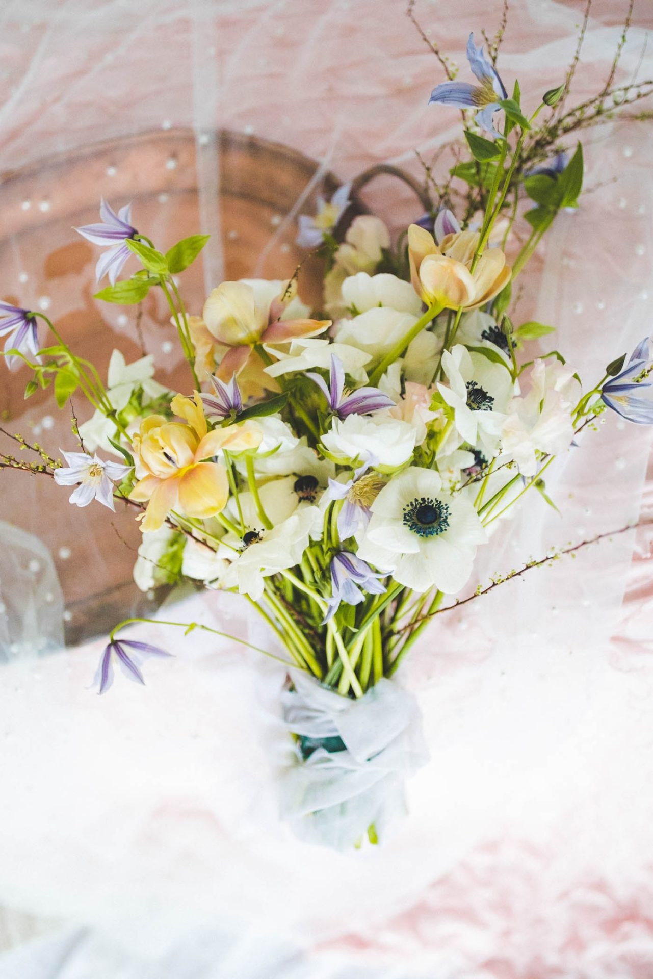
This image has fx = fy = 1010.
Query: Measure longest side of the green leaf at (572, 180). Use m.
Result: 0.052
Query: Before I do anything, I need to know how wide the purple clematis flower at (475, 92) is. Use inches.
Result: 2.4
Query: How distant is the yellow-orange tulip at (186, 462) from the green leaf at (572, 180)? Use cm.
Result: 41.1
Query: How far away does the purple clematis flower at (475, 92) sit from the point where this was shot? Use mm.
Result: 651
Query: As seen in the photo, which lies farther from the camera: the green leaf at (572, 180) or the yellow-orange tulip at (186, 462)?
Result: green leaf
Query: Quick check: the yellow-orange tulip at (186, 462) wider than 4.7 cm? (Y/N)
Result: Y
